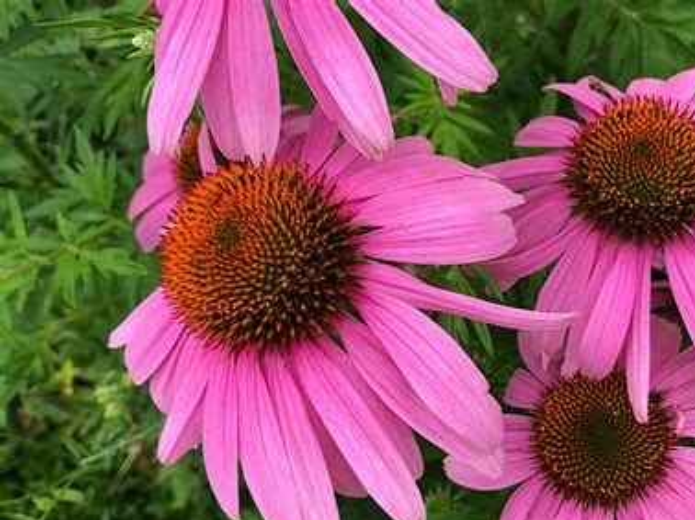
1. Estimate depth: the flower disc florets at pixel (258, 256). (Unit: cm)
~23.7 cm.
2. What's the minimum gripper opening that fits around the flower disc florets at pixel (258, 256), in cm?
~3.5 cm.
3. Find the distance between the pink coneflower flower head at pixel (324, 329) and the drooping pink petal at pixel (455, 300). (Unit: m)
~0.031 m.
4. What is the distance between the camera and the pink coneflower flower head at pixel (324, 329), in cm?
~24.2 cm.
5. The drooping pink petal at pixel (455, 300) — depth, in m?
~0.222 m.
